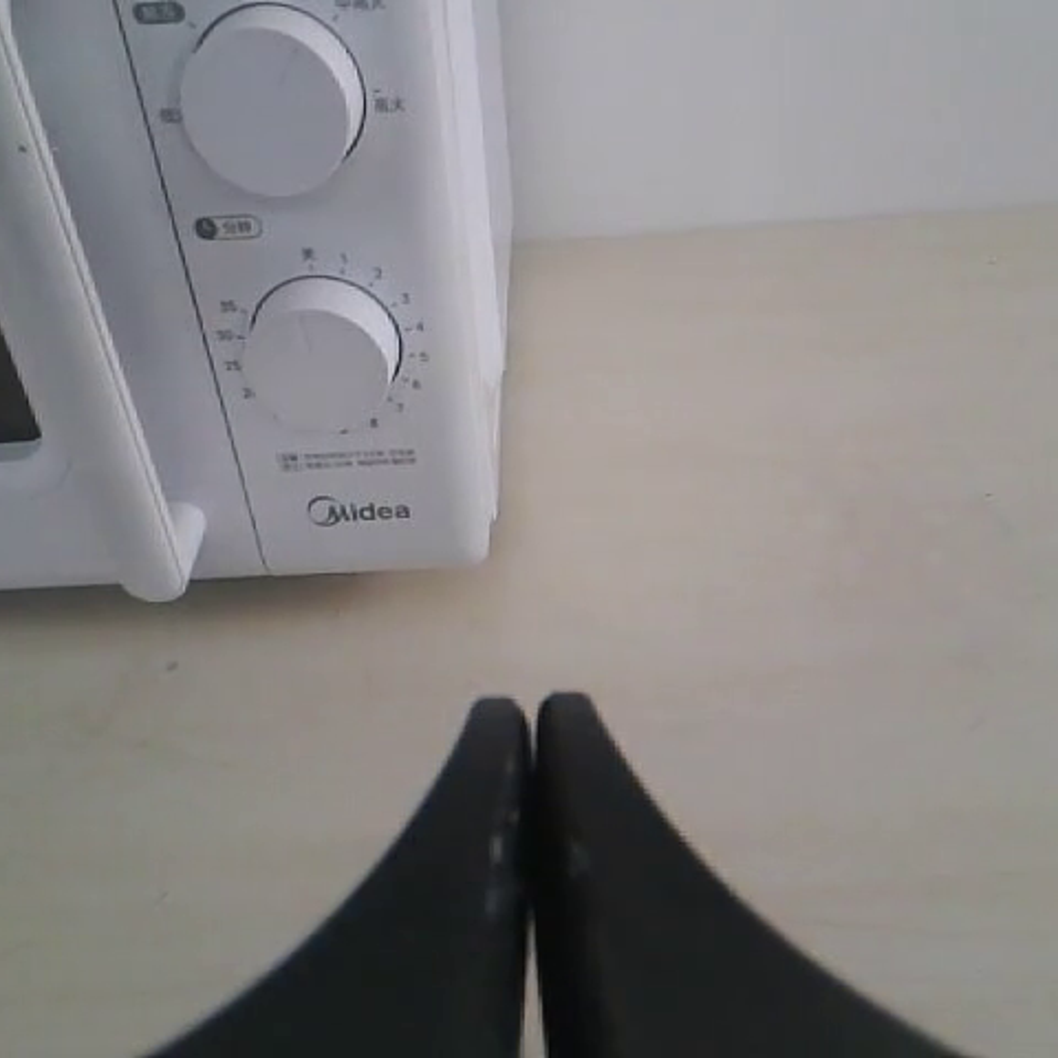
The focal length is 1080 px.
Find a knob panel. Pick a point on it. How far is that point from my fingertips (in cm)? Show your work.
Where the fingertips would meet: pixel (528, 770), depth ≈ 12.0 cm
Knob panel: pixel (322, 353), depth ≈ 32.1 cm
Forward = object depth − fingertip depth = 32.1 − 12.0 = 20.1 cm
Right of the fingertips ≈ -6.1 cm
Down from the fingertips ≈ -7.0 cm
Straight-line distance = √(forward² + right² + down²) = √(20.1² + (-6.1)² + (-7.0)²) = 22.1 cm
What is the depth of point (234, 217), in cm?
30.8
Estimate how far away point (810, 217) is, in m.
0.663
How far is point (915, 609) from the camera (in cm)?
37.8
